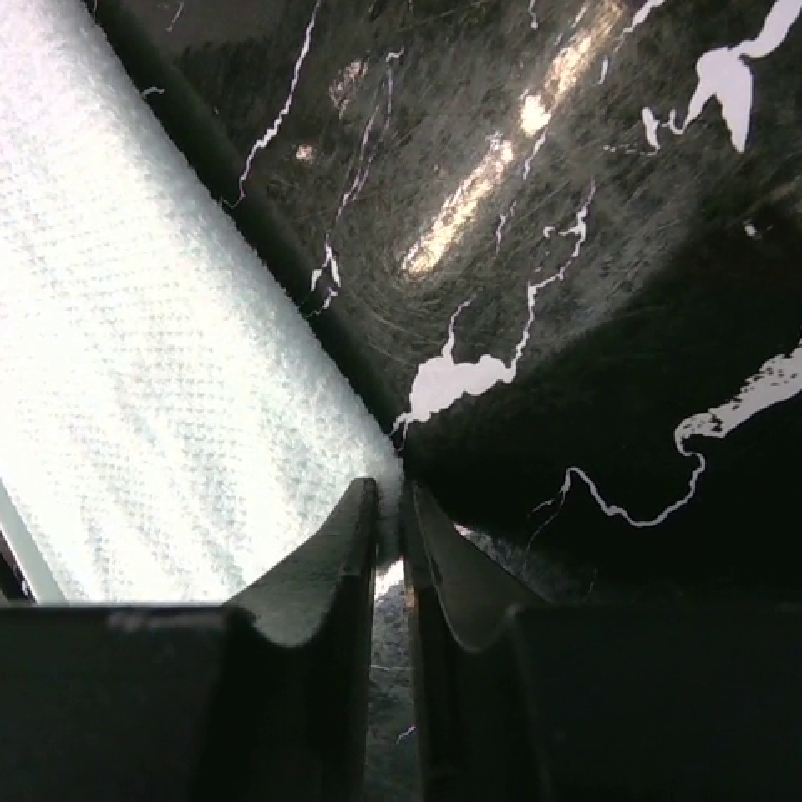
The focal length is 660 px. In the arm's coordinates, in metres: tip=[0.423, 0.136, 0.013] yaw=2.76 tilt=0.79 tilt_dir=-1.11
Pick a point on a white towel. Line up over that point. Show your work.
White towel: pixel (157, 408)
Where the gripper would land: (394, 489)
Offset right in the image: about -0.090 m
Offset up in the image: about -0.001 m
Image right, in the arm's axes = (cos(yaw), sin(yaw)) = (cos(2.76), sin(2.76)) = (-0.928, 0.372)
Image up, in the arm's axes = (-sin(yaw), cos(yaw)) = (-0.372, -0.928)
Move = offset right * image right + offset up * image up = -0.090 * (-0.928, 0.372) + (-0.001) * (-0.372, -0.928) = (0.084, -0.033) m
Target = tip + move = (0.423, 0.136) + (0.084, -0.033) = (0.507, 0.103) m
Distance to move = sqrt(0.084^2 + (-0.033)^2) = 0.090 m
Lined up to begin with (within 0.02 m)? 0.090 >= 0.02, so no
